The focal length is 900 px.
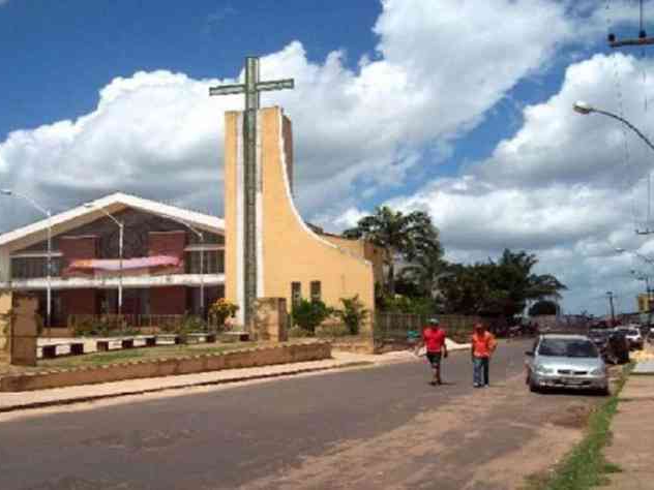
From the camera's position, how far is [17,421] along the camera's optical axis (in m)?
15.3

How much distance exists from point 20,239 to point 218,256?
15.7m

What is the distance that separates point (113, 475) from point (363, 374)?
1950cm

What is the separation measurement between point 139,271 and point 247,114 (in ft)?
52.8

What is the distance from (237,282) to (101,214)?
16145 millimetres

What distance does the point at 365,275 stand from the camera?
48827 millimetres

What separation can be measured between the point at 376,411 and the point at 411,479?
6870mm

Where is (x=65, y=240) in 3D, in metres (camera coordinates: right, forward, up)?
(-18.87, 64.50, 0.34)

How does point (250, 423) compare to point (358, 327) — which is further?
point (358, 327)

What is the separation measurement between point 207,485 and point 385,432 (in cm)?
492

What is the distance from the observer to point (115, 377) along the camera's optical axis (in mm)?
24055

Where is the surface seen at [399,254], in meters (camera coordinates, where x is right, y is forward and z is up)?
(5.27, 65.30, -0.71)

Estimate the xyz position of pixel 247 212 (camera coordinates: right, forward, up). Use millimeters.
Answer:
(-4600, 52174, 1894)

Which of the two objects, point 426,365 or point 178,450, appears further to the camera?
point 426,365

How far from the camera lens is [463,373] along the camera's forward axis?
2832cm

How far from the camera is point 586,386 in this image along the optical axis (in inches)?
809

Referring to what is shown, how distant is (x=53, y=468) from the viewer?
9734 millimetres

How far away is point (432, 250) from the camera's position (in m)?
65.4

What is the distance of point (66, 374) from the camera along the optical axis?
2200 centimetres

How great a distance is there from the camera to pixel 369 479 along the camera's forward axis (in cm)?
938

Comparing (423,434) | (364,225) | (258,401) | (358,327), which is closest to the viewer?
(423,434)

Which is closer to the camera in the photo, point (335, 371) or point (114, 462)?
point (114, 462)

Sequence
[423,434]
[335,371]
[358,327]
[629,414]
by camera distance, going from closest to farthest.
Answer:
[423,434] → [629,414] → [335,371] → [358,327]
